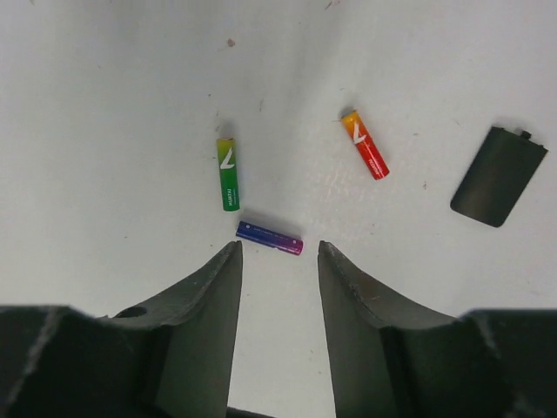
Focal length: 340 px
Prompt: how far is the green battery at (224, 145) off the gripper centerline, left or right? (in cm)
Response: Left: 3 cm.

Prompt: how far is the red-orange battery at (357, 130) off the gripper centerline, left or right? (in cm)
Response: Right: 4 cm.

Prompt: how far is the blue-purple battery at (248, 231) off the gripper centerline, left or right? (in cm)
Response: Left: 2 cm.

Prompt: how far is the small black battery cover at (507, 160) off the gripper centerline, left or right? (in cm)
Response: Right: 14 cm.

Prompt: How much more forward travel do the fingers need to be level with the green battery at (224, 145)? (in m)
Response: 0.07 m.

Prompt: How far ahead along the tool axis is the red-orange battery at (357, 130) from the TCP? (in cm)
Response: 8 cm.

